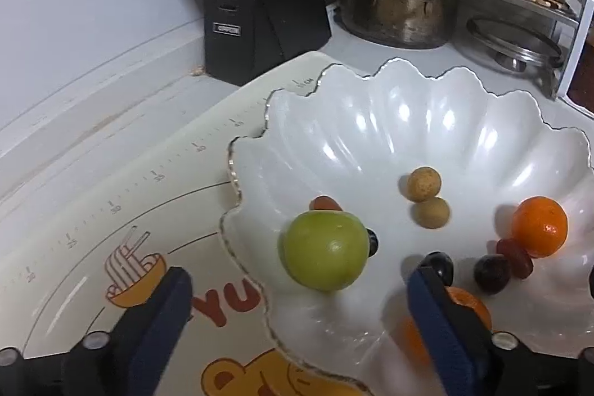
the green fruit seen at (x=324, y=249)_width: 5.0 cm.
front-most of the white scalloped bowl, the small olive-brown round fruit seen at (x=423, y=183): The small olive-brown round fruit.
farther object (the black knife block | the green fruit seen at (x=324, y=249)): The black knife block.
